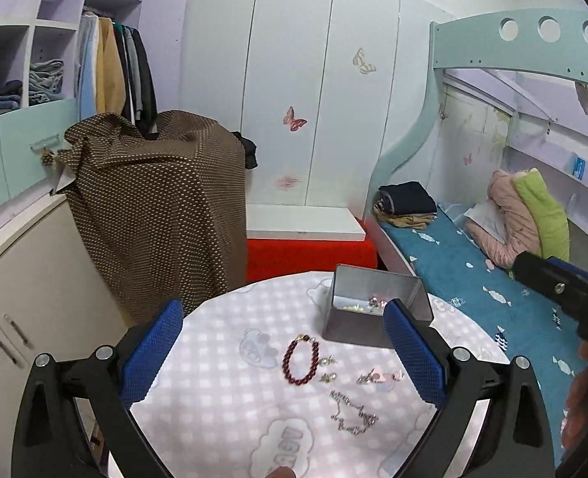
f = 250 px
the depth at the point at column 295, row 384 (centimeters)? 26.8 cm
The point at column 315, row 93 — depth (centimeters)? 114.8 cm
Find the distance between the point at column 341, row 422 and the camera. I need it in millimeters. 226 mm
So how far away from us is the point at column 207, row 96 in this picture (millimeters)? 1089 mm
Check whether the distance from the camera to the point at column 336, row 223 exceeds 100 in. nope
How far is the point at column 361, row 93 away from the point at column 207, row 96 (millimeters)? 812 mm
